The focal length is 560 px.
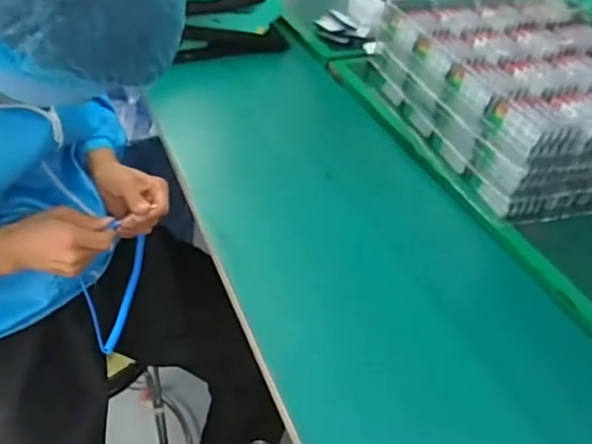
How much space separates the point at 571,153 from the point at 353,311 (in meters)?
0.25

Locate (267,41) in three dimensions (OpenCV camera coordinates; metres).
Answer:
(-0.048, -0.274, 0.890)

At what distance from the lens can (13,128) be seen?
1.816 feet

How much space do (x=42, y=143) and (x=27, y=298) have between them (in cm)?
19.7

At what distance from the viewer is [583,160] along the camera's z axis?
57.3 cm

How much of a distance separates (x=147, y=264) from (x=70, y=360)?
172 millimetres

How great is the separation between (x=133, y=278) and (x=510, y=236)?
487 millimetres

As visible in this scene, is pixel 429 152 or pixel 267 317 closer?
pixel 267 317

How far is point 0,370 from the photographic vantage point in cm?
63.2

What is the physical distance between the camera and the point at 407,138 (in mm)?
706

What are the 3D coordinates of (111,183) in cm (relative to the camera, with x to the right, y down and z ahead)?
(-22.9, -4.7, 68.2)

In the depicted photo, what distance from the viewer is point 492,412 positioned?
18.20 inches

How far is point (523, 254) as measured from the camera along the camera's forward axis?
557 mm

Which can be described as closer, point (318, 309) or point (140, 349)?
point (318, 309)

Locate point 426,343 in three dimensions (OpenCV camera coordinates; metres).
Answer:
(0.120, 0.115, 0.528)

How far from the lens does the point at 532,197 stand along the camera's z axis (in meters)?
0.59

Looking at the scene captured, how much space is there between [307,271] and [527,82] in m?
0.30

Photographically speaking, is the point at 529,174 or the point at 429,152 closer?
the point at 529,174

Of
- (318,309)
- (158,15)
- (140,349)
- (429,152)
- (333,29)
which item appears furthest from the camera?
(333,29)

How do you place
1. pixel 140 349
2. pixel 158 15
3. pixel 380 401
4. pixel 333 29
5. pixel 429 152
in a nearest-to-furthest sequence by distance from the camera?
pixel 158 15, pixel 380 401, pixel 429 152, pixel 140 349, pixel 333 29

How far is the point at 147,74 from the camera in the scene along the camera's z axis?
415 mm

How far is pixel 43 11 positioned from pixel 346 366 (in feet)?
1.35

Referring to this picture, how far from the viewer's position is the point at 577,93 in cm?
60.3
